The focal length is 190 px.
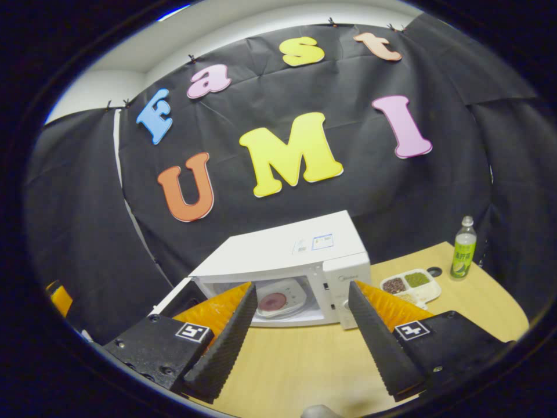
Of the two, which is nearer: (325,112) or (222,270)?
(222,270)

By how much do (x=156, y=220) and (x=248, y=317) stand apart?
99.3cm

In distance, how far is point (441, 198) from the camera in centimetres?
55.4

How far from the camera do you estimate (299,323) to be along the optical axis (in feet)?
1.285

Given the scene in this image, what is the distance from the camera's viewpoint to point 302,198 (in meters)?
0.730

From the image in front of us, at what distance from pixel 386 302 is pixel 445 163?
809 millimetres

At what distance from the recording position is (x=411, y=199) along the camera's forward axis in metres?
0.604

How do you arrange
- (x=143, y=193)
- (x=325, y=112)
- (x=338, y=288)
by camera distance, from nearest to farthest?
(x=338, y=288) → (x=325, y=112) → (x=143, y=193)

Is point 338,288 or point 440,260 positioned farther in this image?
point 440,260

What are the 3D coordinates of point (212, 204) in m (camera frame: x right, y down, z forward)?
(-0.293, -0.026, 0.780)

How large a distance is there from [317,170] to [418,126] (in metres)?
0.493

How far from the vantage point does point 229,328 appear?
0.077 metres

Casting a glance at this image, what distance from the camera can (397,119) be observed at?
539mm

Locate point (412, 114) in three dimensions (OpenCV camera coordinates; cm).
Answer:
(52.6, -44.6, 50.8)

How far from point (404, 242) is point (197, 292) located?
2.601 feet

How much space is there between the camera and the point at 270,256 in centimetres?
39.6

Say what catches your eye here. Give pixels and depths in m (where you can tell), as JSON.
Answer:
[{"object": "microwave", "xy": [293, 255], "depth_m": 0.370}, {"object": "small dark disc", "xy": [433, 271], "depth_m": 0.388}, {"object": "green-labelled bottle", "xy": [462, 248]}]

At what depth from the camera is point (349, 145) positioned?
2.096 ft
